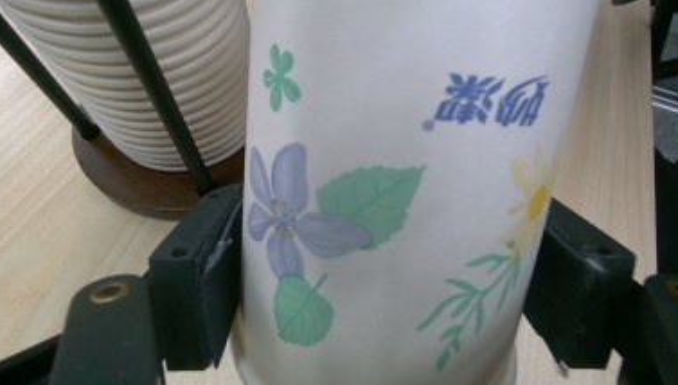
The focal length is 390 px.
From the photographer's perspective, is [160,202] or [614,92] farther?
[614,92]

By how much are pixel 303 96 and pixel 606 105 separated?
248 mm

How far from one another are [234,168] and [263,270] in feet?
0.391

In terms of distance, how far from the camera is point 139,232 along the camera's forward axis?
0.168 metres

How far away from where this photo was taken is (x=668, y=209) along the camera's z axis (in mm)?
259

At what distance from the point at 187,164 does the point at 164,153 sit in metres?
0.021

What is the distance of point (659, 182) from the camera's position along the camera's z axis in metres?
0.273

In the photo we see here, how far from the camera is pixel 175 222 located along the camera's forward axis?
171 mm

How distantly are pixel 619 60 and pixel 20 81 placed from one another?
354 millimetres

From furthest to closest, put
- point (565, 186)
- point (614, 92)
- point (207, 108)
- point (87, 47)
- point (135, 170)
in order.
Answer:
point (614, 92), point (565, 186), point (135, 170), point (207, 108), point (87, 47)

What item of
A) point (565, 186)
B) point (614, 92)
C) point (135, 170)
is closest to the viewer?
point (135, 170)

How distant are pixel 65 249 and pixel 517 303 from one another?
0.174 metres

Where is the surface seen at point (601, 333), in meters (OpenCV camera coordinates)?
(0.042, 0.023, 0.064)

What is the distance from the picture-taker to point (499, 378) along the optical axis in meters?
0.068

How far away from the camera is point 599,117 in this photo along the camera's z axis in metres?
0.225

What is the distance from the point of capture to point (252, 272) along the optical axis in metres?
0.065

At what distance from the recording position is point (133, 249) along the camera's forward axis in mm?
165

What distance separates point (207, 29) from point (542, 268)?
0.373 feet

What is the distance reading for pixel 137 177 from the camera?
0.169m

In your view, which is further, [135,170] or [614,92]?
[614,92]

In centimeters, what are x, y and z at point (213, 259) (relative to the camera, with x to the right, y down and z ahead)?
(-2.1, 1.1, 6.6)

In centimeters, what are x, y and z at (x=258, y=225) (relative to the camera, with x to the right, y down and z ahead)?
(-1.3, 0.5, 6.1)

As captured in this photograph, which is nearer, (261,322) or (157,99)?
(261,322)
